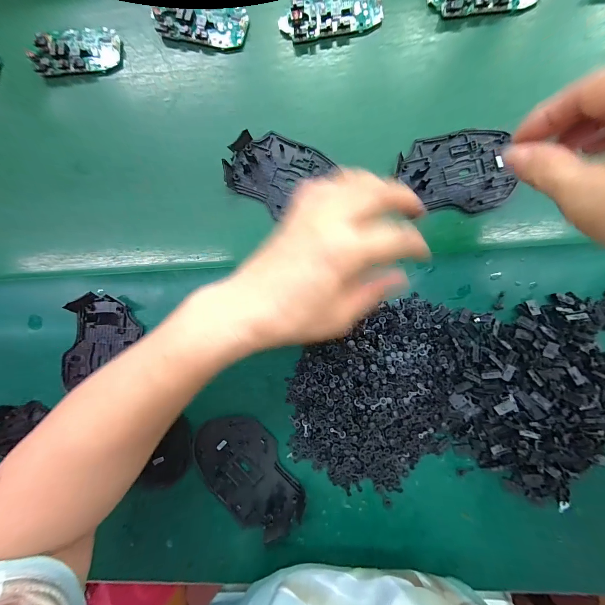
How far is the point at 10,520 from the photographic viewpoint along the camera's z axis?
165 mm

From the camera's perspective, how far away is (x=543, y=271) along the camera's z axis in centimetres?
25.0

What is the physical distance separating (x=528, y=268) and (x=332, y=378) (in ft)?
0.651

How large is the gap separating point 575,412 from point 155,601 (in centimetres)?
85.6

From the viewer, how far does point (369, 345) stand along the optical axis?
0.241 m

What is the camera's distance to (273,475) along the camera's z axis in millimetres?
264

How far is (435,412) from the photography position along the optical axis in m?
0.244

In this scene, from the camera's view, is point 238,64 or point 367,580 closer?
point 367,580

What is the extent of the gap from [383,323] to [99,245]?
113.0 centimetres

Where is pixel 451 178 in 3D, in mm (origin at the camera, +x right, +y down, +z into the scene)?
(138, -115, 264)

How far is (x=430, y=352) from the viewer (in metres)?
0.240

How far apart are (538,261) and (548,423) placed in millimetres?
133

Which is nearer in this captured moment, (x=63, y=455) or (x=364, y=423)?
(x=63, y=455)

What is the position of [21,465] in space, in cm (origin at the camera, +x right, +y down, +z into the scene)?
(-16.5, 9.6, 16.7)

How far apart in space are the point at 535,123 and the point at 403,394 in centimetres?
19.9

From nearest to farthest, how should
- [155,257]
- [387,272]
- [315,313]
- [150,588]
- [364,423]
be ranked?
[315,313], [387,272], [364,423], [155,257], [150,588]

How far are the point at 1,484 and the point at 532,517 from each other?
39.1 cm

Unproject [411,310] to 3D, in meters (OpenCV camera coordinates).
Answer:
(0.097, 0.007, 0.253)

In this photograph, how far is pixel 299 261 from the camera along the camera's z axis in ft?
0.523

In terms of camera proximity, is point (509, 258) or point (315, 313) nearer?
point (315, 313)

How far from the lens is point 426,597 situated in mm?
185

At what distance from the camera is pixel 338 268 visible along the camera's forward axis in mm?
158

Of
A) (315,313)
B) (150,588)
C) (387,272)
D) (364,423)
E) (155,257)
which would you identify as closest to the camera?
(315,313)
